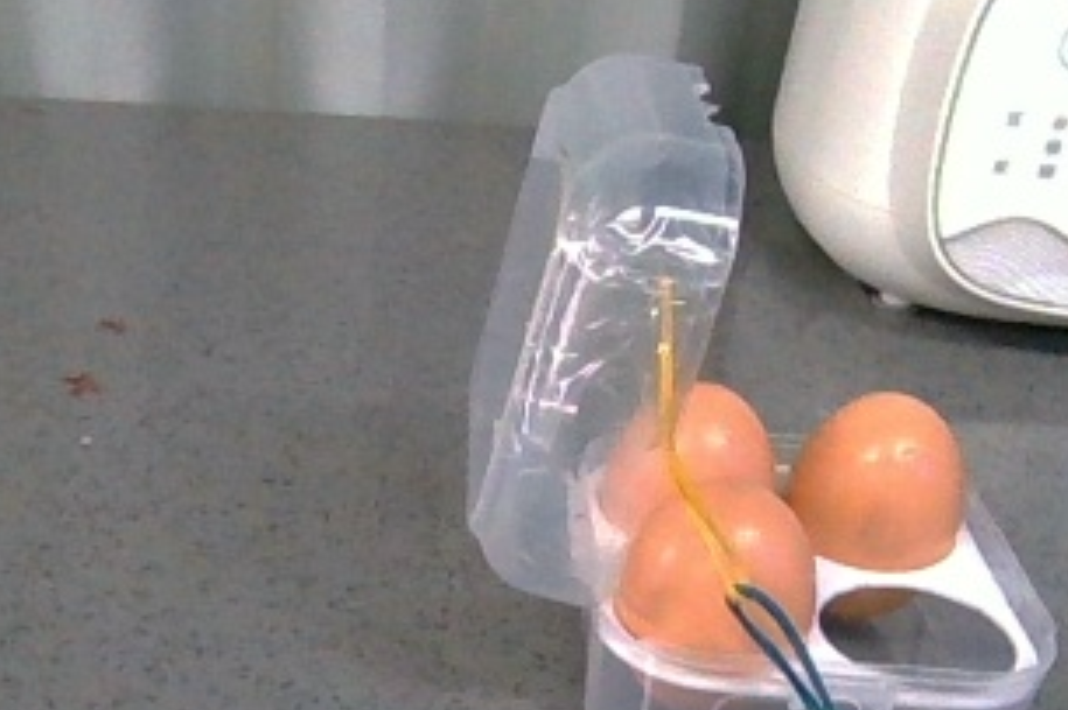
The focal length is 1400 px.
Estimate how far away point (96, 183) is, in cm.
64.6
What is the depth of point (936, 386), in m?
0.496
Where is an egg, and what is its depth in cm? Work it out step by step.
Position in the image: (674, 582)
Edge pixels: (632, 545), (814, 595)
Size in the image = √((814 - 632)² + (595 - 545)²) = 189 px
Actual size ≈ 3.9 cm
Distance = focal length × actual size / size in the image = 1400 × 3.9 / 189 = 28.9 cm
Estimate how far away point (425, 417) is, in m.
0.453
